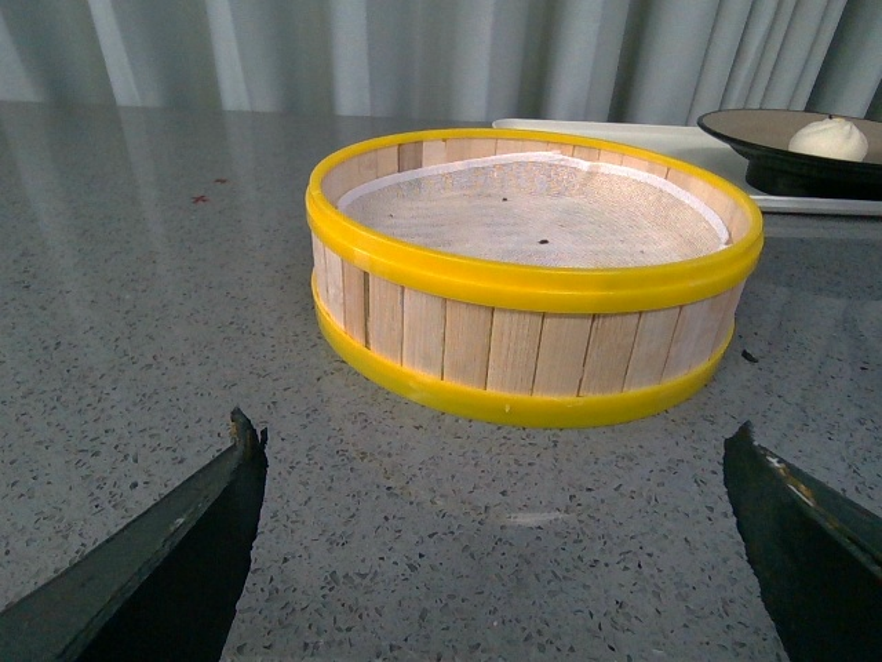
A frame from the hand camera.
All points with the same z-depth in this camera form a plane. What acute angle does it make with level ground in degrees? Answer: 58
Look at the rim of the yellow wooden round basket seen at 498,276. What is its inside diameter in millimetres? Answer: 215
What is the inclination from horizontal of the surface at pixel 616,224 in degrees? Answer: 6
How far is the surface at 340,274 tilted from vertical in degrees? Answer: 3
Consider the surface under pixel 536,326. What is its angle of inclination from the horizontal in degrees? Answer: 88
